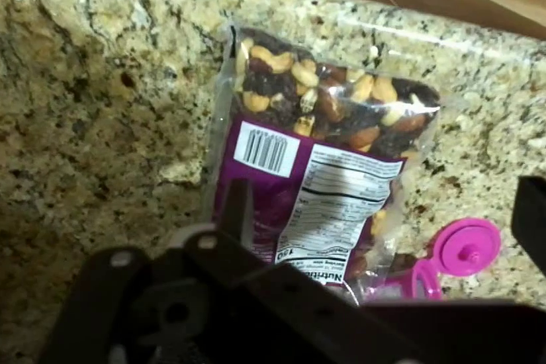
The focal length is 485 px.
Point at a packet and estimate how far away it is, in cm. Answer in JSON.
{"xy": [332, 175], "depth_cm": 28.8}
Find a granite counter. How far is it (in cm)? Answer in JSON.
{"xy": [66, 108], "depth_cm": 31.9}
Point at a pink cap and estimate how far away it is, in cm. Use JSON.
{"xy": [467, 247], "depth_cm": 37.0}
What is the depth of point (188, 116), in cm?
32.3
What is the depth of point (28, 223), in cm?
35.9
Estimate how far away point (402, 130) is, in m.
0.28
